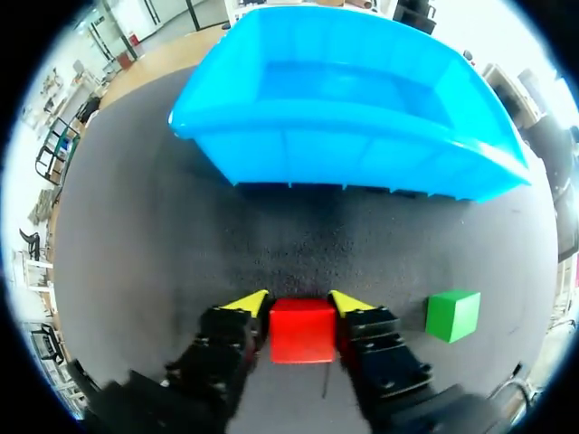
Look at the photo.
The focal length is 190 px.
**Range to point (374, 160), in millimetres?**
The depth is 81 millimetres.

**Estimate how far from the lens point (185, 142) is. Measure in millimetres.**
It's about 133 millimetres away.

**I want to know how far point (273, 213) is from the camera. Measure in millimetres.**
That's 117 millimetres.

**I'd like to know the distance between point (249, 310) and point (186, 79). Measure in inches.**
Approximately 10.4 inches.

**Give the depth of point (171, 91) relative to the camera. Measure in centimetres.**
Depth: 15.4 centimetres.

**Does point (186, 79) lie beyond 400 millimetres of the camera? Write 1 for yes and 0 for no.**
0

